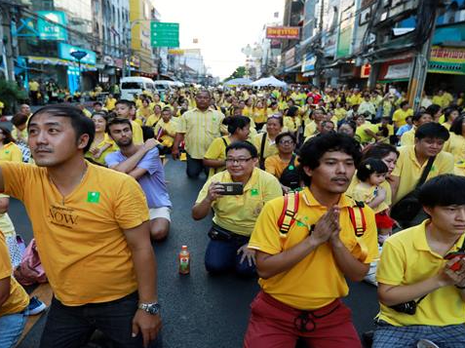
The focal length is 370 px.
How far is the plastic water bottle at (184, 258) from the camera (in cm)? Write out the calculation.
Edges: (184, 245), (184, 275)
Actual span: about 33.9 cm
Span in the image = 275 - 245 = 30 px
Depth = focal length * actual span / span in the image = 370 * 33.9 / 30 = 418.1 cm
